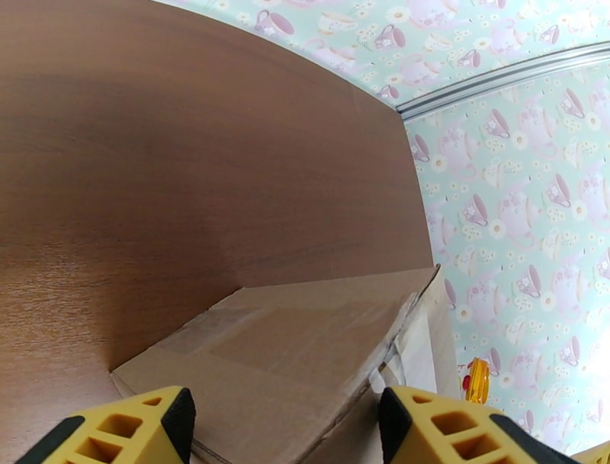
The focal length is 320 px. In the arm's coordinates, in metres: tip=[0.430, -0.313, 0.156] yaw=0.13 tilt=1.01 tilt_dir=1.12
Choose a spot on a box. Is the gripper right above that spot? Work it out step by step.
Box: pixel (284, 366)
Spot straight below the gripper: (292, 397)
Gap right in the image ≈ 0.013 m (measured parallel to the ground, though from here the point appears left of the landing spot)
Gap up in the image ≈ 0.007 m
Image right, in the arm's axes = (cos(yaw), sin(yaw)) = (cos(0.13), sin(0.13)) = (0.992, 0.130)
Image up, in the arm's axes = (-sin(yaw), cos(yaw)) = (-0.130, 0.992)
Move = gap right × image right + gap up × image up = 0.013 × (0.992, 0.130) + 0.007 × (-0.130, 0.992) = (0.012, 0.009) m
New position = tip + move = (0.430, -0.313) + (0.012, 0.009) = (0.442, -0.304) m
Length of the move = √(0.012² + 0.009²) = 0.015 m
Lined up (within 0.02 m)? 0.015 < 0.02, so yes
